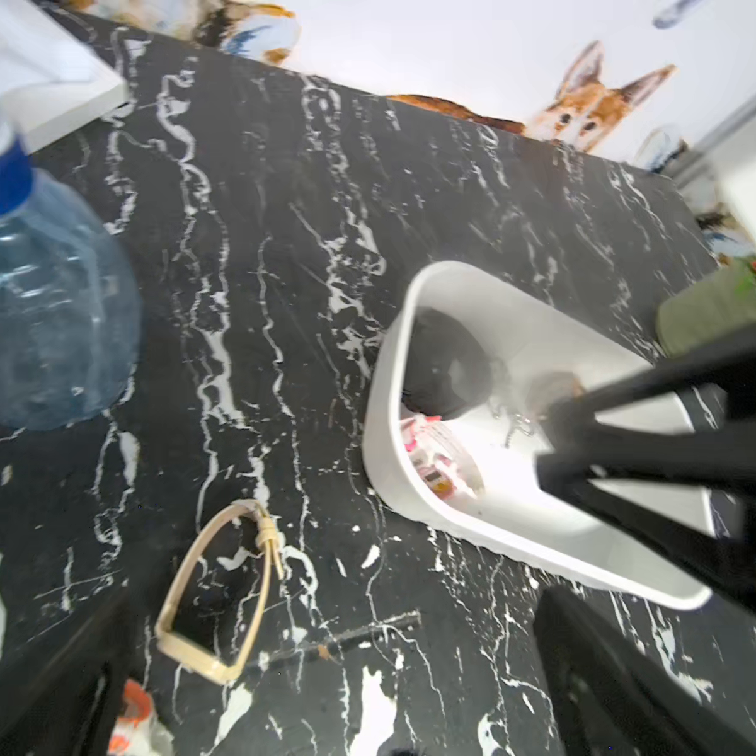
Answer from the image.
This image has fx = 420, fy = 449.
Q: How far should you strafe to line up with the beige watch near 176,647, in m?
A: 0.067 meters left.
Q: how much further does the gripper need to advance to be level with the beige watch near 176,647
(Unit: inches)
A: 1.8 inches.
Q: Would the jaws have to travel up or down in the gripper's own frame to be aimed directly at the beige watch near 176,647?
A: Down.
